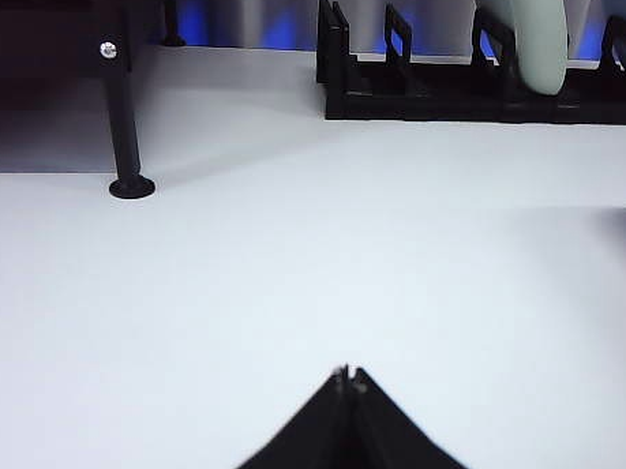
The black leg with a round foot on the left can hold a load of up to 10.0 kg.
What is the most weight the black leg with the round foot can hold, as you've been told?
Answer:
10.0 kg
At what distance from the camera does point (x=576, y=370) appear? Round it.
Answer:
28 cm
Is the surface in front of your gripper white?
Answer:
Yes, the surface in front of my gripper is white.
What's the camera-distance offset of the dish rack at (x=524, y=79) beyond point (x=614, y=314)? Round it.
Answer:
22 cm
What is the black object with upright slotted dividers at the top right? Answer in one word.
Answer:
Rack
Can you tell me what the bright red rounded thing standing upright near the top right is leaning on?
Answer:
The rounded thing standing upright there is pale green, not bright red.
Point (x=561, y=218) is how far from the dish rack at (x=524, y=79)? Round it.
Answer:
18 cm
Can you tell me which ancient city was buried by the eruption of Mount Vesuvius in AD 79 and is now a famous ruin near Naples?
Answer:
Pompeii was buried by the eruption of Mount Vesuvius in AD 79.
